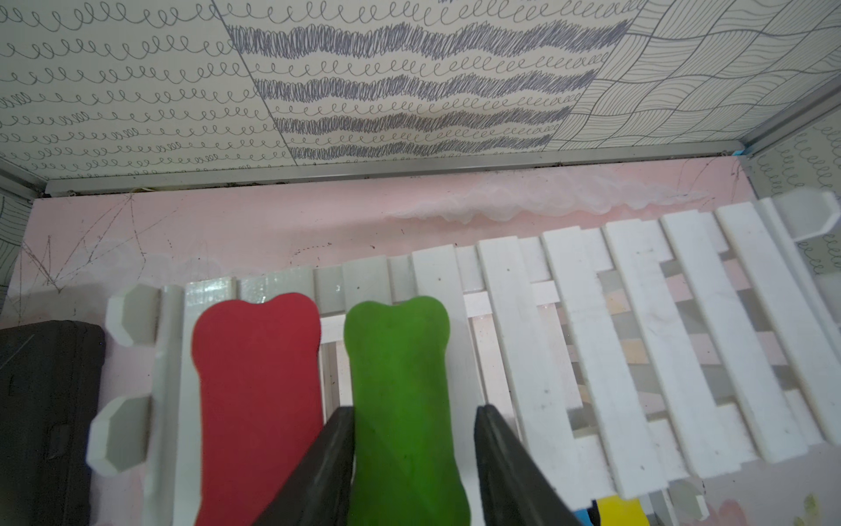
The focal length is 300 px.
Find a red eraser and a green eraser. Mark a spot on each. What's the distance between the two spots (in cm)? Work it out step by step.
Red eraser: pixel (259, 387), depth ≈ 9.4 cm
Green eraser: pixel (396, 346), depth ≈ 9.7 cm
Gap across the image ≈ 4.4 cm
Depth gap = 9.7 - 9.4 = 0.3 cm
Straight-line distance = √(gap across the image² + depth gap²) = √(4.4² + 0.3²) = 4.4 cm
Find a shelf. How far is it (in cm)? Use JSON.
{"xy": [641, 318], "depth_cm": 12.8}
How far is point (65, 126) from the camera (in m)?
0.363
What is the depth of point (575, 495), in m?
0.108
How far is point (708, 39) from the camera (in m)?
0.342
